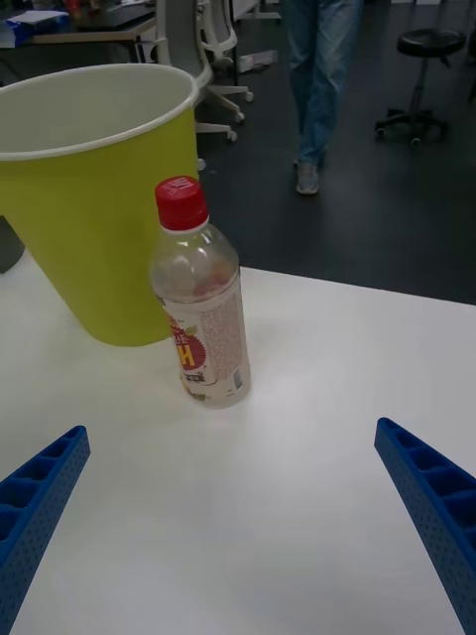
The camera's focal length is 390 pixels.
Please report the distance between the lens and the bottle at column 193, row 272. Close to 0.259 m.
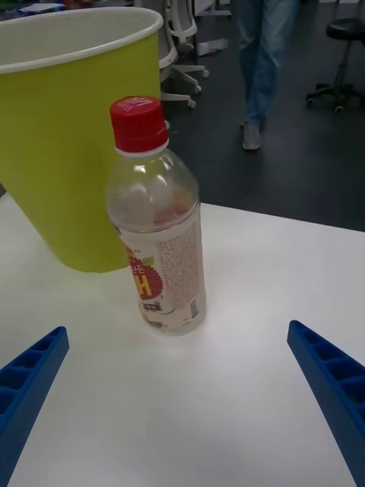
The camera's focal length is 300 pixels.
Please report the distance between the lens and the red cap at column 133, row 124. Close to 0.160 m.
